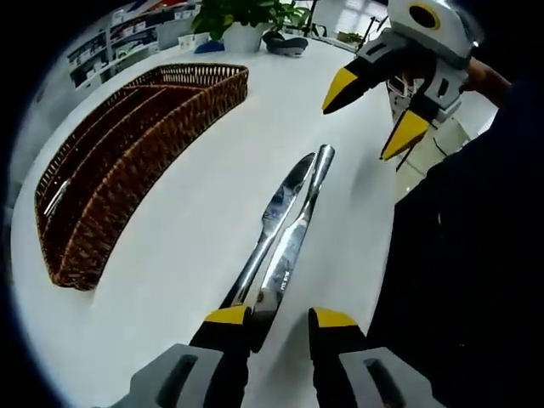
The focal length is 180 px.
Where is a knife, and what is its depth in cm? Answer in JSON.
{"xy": [278, 275], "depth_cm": 13.4}
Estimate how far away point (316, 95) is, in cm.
27.8
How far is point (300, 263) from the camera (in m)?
0.141
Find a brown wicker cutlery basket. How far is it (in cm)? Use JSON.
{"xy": [161, 123], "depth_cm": 12.1}
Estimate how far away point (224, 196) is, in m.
0.155
